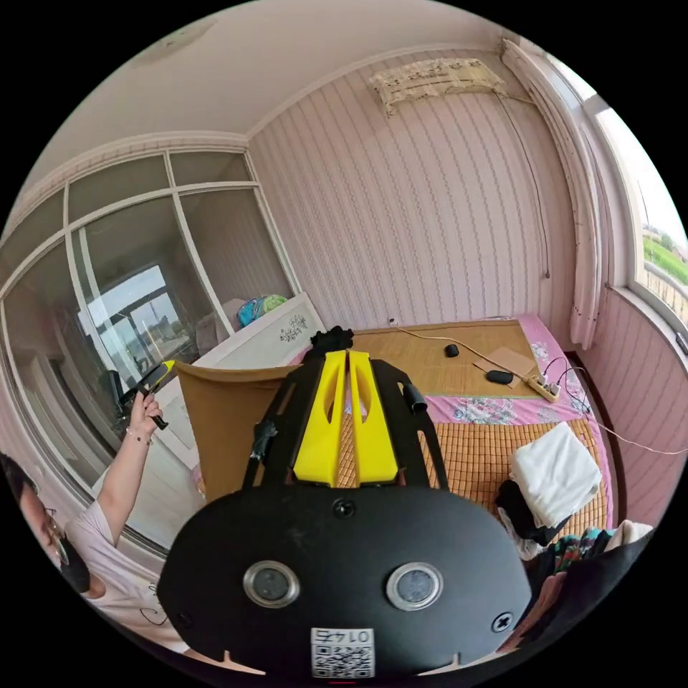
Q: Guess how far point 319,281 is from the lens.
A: 74.5 in
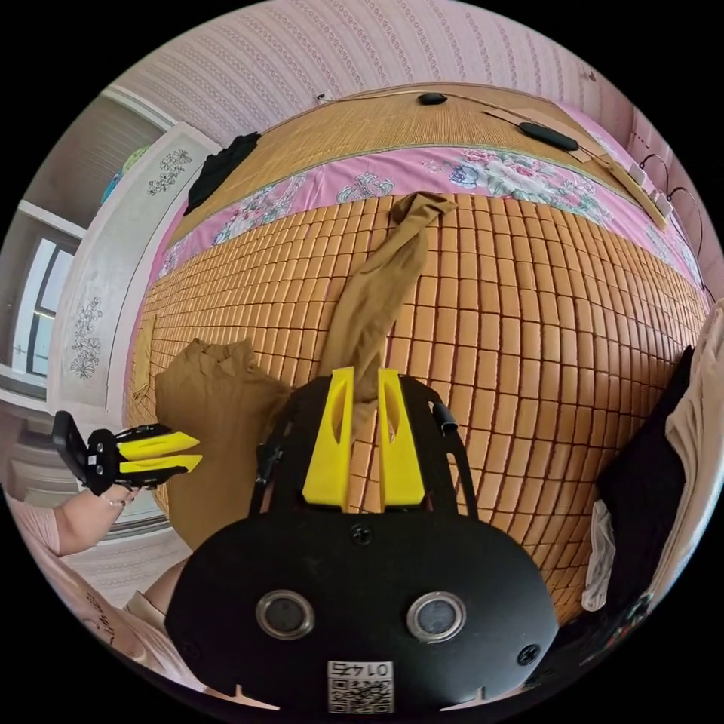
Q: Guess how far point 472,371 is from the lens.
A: 8.8 in
